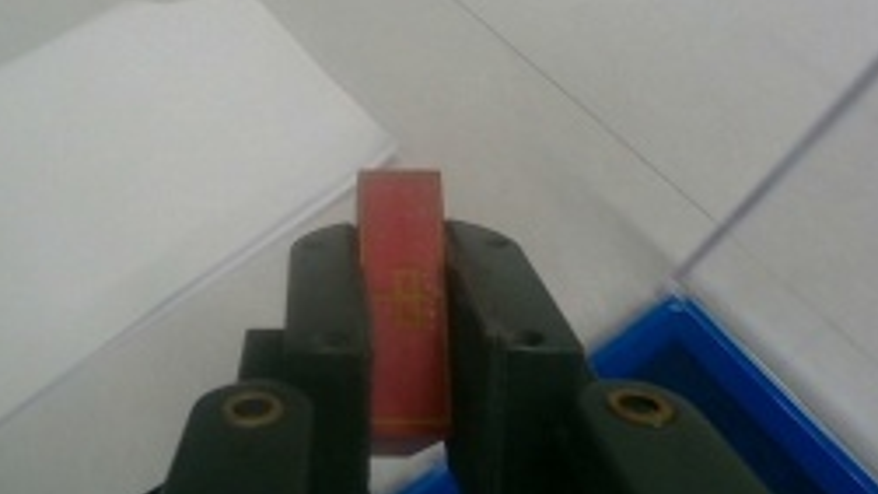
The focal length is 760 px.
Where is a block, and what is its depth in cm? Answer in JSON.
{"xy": [404, 299], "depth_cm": 9.4}
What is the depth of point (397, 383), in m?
0.09
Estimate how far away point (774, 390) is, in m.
0.16
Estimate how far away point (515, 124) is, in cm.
21.7
